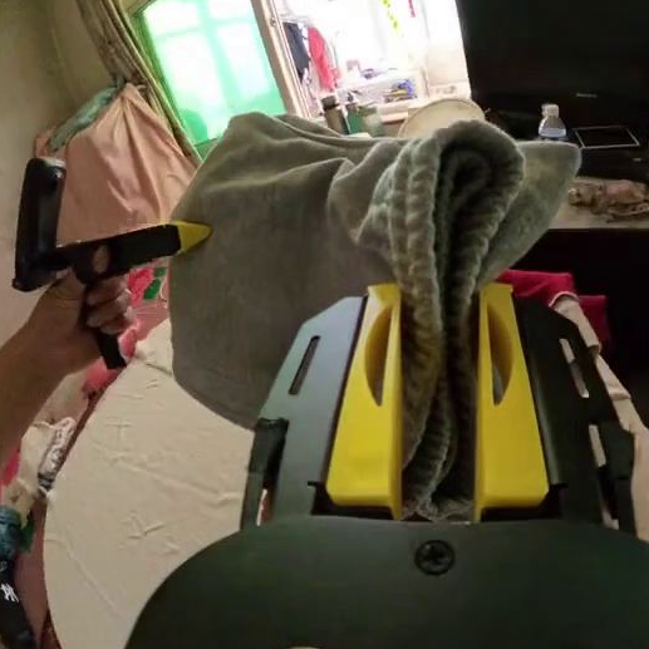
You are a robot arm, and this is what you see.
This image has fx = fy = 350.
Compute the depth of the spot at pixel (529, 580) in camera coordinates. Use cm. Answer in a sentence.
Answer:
The distance between the lens and the spot at pixel (529, 580) is 3.9 centimetres.
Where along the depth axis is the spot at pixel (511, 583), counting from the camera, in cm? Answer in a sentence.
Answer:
The distance between the lens and the spot at pixel (511, 583) is 4.0 centimetres.
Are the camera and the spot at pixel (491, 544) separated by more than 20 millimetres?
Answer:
yes
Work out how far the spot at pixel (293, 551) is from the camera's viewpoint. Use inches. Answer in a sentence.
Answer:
Measured from the camera, the spot at pixel (293, 551) is 2.1 inches away.
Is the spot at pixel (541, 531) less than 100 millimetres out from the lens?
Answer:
yes
